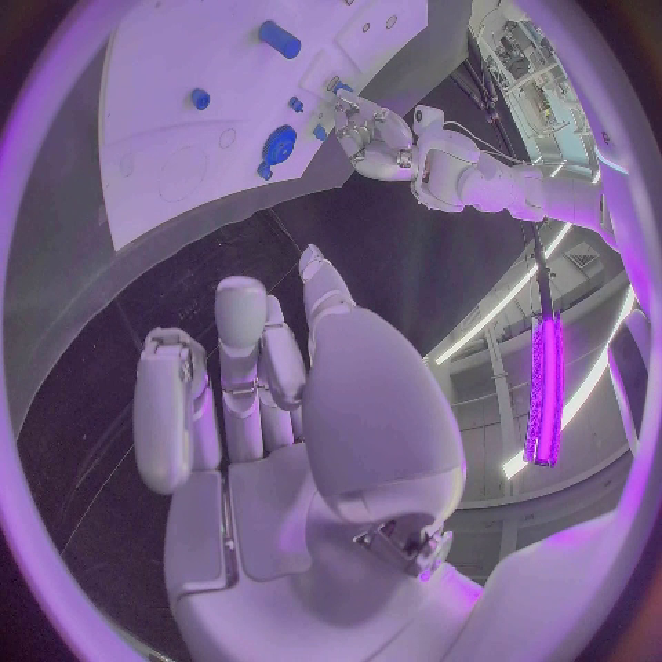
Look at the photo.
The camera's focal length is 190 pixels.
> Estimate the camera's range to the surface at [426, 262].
101.0 cm
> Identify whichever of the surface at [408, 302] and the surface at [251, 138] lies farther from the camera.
the surface at [408, 302]
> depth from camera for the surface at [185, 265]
58.7 cm
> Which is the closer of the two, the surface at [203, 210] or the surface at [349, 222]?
the surface at [203, 210]
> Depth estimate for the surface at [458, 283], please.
103.2 cm
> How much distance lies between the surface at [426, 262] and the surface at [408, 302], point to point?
23.3 cm
